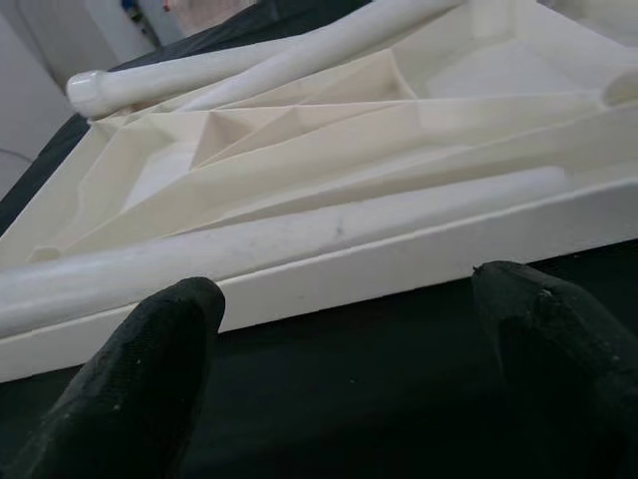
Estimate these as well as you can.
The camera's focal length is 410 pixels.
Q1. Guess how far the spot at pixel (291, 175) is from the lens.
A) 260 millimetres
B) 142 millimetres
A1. A

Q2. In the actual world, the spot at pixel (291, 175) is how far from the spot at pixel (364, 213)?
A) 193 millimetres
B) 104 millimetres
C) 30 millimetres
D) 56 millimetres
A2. B

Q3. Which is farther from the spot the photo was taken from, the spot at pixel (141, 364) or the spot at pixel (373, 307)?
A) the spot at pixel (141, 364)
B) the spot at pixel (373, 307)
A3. B

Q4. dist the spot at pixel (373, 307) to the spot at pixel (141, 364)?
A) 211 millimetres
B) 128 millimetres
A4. B

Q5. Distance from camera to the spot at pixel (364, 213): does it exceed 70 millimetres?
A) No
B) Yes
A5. B

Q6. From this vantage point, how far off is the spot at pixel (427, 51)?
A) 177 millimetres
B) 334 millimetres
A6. B

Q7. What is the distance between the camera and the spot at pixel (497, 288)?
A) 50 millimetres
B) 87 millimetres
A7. B

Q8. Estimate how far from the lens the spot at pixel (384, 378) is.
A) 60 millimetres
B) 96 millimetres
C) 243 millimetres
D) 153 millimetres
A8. D

